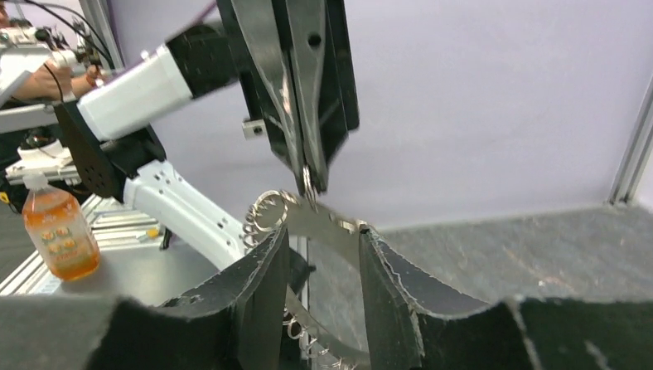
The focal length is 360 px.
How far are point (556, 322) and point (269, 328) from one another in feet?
0.26

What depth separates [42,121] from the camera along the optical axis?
59.4 cm

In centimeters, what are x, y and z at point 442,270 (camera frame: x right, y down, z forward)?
(20.1, 15.0, 62.0)

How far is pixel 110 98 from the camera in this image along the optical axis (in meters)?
0.39

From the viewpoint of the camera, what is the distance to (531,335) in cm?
3.1

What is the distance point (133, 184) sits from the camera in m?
0.44

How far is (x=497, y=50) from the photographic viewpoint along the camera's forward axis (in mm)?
657

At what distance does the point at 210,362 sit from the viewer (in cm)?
5.4

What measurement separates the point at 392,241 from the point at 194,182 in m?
0.43

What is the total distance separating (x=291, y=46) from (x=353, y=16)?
19.02 inches

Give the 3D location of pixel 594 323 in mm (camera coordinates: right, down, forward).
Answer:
(24, 12, 32)

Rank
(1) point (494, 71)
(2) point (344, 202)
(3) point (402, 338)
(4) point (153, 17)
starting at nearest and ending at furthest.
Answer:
(3) point (402, 338), (4) point (153, 17), (1) point (494, 71), (2) point (344, 202)

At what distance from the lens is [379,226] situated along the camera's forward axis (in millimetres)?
828

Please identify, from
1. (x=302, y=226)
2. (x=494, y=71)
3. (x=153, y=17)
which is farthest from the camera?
(x=494, y=71)

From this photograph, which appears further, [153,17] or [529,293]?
[153,17]

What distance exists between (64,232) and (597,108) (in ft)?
3.41

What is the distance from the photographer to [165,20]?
0.60 m

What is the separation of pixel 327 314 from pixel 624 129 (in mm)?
722

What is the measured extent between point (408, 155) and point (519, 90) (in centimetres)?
24.3

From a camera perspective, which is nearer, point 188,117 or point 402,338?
point 402,338

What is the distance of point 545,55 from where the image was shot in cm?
66.5

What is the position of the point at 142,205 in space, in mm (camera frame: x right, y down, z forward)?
(-235, 26, 455)
